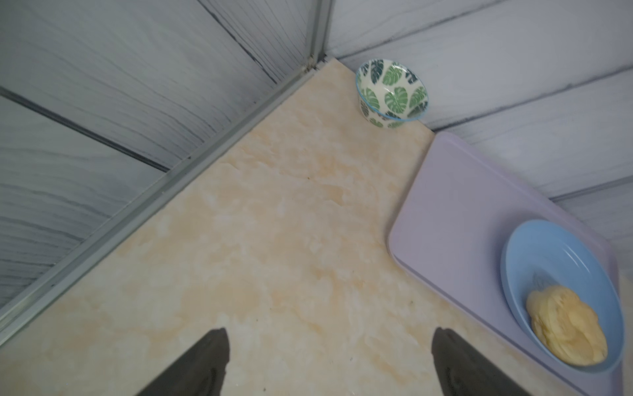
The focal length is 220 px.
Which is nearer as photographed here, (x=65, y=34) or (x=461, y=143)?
(x=65, y=34)

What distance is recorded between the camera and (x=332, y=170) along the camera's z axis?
331mm

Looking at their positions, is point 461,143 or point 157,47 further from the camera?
point 461,143

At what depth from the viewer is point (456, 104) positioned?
35.8cm

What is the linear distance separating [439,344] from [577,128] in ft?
1.38

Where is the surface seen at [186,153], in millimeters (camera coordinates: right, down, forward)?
(-196, -75, 317)

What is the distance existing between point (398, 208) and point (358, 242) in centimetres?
8.6

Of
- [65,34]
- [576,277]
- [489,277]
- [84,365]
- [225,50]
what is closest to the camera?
[65,34]

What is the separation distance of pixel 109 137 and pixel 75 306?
15.9cm

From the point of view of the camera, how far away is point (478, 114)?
0.35 metres

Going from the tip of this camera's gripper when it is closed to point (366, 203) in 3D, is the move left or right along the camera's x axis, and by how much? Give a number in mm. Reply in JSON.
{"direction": "right", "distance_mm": 63}

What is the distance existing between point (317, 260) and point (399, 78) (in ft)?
1.00

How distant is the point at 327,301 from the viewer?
0.875 feet

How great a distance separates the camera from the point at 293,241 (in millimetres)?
281

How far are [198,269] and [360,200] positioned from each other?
0.22 meters

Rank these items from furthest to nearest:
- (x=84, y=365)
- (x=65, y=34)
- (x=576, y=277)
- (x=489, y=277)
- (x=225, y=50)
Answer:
(x=576, y=277) > (x=489, y=277) > (x=225, y=50) > (x=84, y=365) > (x=65, y=34)

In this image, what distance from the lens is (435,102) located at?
36.8 cm

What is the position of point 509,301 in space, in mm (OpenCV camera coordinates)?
(250, 115, 298)

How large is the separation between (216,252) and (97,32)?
20.6cm

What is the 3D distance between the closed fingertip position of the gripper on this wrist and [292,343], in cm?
17.5

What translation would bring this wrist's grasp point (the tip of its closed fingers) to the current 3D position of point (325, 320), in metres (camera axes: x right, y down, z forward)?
(0.002, 0.071, 0.163)

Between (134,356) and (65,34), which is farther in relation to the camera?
(134,356)

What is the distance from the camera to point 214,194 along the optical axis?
0.28 m

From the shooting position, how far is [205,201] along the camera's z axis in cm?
27.4

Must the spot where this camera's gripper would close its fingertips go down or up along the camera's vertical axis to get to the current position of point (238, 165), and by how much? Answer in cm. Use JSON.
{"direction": "up", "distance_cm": 10.6}

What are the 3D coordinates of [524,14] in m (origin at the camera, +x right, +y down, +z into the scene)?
(0.236, -0.217, 0.262)

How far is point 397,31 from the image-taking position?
0.33m
